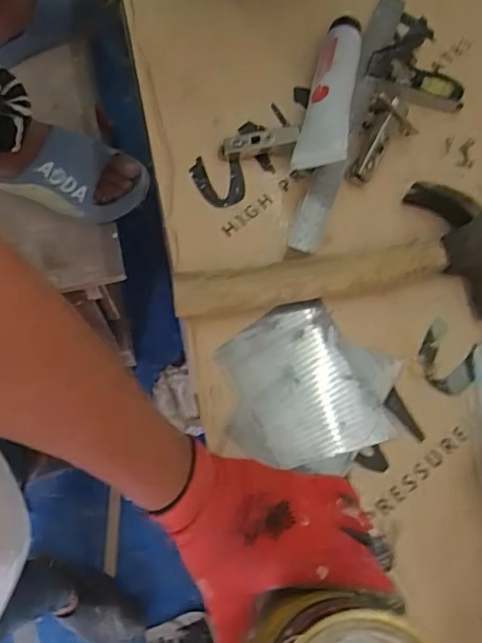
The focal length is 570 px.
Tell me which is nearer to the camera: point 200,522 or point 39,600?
point 200,522

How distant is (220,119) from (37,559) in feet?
3.402

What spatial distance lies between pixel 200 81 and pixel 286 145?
0.130 metres

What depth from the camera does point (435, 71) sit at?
58.7cm

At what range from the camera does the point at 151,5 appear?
2.013 ft

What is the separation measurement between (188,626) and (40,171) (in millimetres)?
966

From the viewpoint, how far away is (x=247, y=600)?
15.29 inches

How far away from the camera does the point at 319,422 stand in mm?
480

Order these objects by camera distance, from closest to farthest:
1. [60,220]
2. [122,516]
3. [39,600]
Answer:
1. [60,220]
2. [39,600]
3. [122,516]

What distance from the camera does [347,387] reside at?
48.8 cm

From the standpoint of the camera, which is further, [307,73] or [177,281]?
[307,73]

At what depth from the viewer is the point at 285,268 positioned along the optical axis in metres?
0.488

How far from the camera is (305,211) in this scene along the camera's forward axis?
528mm

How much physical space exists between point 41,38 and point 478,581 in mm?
900

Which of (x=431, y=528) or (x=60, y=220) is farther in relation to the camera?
(x=60, y=220)

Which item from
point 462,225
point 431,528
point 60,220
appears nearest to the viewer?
point 431,528

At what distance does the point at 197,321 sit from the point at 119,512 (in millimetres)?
894

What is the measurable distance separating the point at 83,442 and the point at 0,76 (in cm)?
57.0

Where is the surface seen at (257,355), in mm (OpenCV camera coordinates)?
(13, 30, 496)

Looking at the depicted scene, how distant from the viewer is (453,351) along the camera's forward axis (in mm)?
502

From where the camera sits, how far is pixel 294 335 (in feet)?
1.643

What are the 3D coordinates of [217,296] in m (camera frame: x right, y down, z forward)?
(-0.020, -0.020, 0.473)

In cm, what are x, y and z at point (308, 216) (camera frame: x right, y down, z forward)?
(5.9, -9.4, 52.4)
